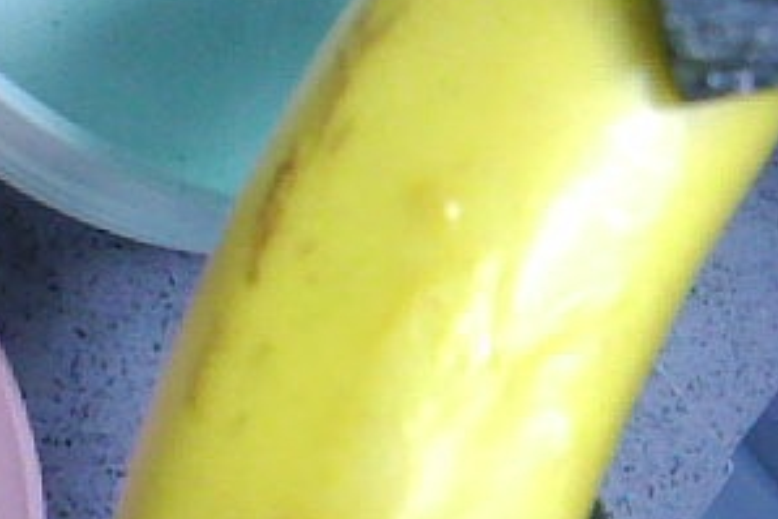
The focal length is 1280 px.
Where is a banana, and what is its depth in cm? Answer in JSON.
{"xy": [486, 202], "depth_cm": 9.9}
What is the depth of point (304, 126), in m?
0.106
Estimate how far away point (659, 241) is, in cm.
10.5
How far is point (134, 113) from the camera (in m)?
0.300
